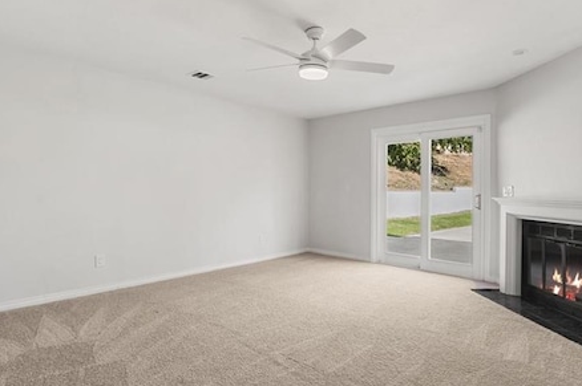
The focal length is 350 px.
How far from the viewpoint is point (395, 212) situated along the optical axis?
5.61 m

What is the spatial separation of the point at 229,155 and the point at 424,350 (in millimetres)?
3762

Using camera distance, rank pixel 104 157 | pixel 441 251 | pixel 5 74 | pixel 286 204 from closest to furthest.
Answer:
pixel 5 74, pixel 104 157, pixel 441 251, pixel 286 204

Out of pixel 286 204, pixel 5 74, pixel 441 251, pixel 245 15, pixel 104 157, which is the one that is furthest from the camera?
pixel 286 204

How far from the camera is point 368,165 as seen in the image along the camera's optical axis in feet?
18.8

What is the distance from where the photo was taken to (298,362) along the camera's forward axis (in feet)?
7.81

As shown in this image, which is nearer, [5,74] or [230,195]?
[5,74]

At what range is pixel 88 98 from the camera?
3.87 metres

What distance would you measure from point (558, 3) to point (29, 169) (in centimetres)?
475

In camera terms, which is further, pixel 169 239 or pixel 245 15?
pixel 169 239

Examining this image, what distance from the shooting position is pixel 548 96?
3618mm

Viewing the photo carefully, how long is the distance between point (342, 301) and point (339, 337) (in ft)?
2.95

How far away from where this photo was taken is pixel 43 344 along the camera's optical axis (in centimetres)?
264

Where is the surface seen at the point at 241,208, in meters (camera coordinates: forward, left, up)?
(5.48, 0.79, -0.25)

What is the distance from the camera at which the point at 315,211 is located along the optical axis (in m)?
6.51

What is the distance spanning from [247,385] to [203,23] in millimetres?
2667

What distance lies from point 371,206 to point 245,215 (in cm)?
204

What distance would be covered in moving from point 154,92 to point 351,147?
3199mm

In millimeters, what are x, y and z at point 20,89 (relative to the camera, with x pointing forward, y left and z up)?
(3428, 2655, 1015)

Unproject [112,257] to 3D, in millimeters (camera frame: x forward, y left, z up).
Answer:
(4075, 2091, -762)

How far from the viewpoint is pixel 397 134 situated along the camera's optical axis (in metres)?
5.47

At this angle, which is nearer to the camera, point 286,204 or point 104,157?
point 104,157

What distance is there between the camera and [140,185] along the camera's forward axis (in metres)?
4.32
